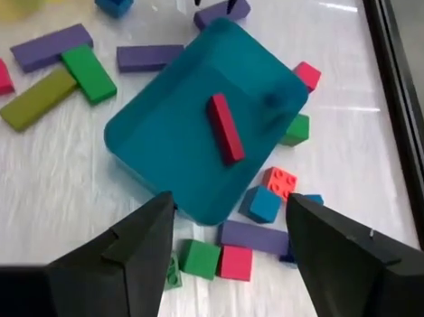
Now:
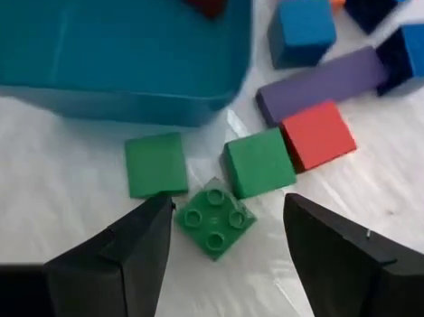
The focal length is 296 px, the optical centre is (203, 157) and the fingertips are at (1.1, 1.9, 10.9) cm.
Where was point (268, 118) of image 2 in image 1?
[219, 238]
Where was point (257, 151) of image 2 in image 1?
[204, 253]
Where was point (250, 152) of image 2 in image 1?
[201, 252]
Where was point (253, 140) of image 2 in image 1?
[205, 247]
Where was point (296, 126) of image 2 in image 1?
[228, 253]
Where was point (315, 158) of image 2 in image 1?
[227, 273]
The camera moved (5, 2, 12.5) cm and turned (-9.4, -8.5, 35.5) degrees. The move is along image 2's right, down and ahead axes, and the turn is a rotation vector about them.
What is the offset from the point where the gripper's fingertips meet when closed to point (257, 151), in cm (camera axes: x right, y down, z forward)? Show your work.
Match in image 1: (204, 253)
Lens distortion: small
Corrected for the turn = (204, 253) rotated by (9.4, 8.5, -35.5) degrees = (286, 175)
Parallax in x = 286 - 257 = 29 px
Pixels from centre = 286 - 203 = 83 px
Depth = (focal length * move right - pixels from centre * move ahead) / parallax = (296 * 5 - 83 * 12.5) / 29 = (1480 - 1037.5) / 29 = 442.5 / 29 = 15.3 cm
Right of the camera = (x - centre x) * depth / focal length = (257 - 203) * 15.3 / 296 = 2.8 cm
Down from the camera = (y - centre y) * depth / focal length = (151 - 157) * 15.3 / 296 = -0.3 cm
Offset = (right, down, depth) - fingertips = (2.8, -0.3, 15.3) - (1.1, 1.9, 10.9) = (1.7, -2.2, 4.4) cm
Between the fingers? no
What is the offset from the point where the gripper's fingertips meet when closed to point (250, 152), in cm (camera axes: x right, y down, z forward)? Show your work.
Match in image 1: (201, 252)
Lens distortion: small
Corrected for the turn = (201, 252) rotated by (9.4, 8.5, -35.5) degrees = (283, 176)
Parallax in x = 283 - 250 = 33 px
Pixels from centre = 283 - 203 = 80 px
Depth = (focal length * move right - pixels from centre * move ahead) / parallax = (296 * 5 - 80 * 12.5) / 33 = (1480 - 1000) / 33 = 480 / 33 = 14.5 cm
Right of the camera = (x - centre x) * depth / focal length = (250 - 203) * 14.5 / 296 = 2.3 cm
Down from the camera = (y - centre y) * depth / focal length = (152 - 157) * 14.5 / 296 = -0.2 cm
Offset = (right, down, depth) - fingertips = (2.3, -0.2, 14.5) - (1.1, 1.9, 10.9) = (1.2, -2.1, 3.6) cm
Between the fingers? no
